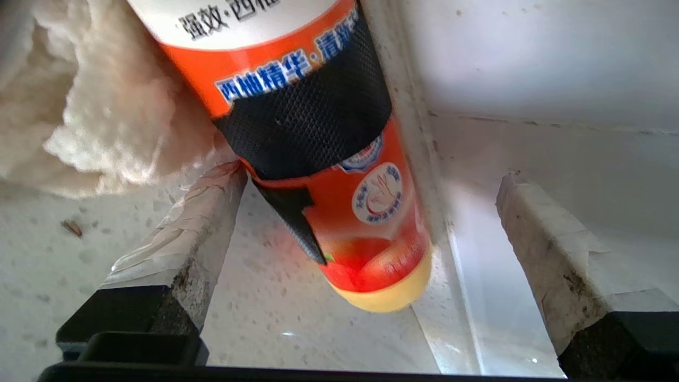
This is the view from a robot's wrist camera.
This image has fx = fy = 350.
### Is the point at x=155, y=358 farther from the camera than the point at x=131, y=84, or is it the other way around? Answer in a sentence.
The point at x=131, y=84 is further away.

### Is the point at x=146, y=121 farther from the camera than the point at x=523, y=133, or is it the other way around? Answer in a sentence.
The point at x=523, y=133 is further away.

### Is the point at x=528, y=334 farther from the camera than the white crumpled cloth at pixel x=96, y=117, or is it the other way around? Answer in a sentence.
The point at x=528, y=334 is further away.

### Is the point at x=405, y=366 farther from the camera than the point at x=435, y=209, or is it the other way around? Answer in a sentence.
The point at x=405, y=366 is further away.

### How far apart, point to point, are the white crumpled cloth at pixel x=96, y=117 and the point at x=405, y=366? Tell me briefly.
Around 28.9 cm, point to point.

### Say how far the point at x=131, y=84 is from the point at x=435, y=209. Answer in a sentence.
They're about 14.6 cm apart.

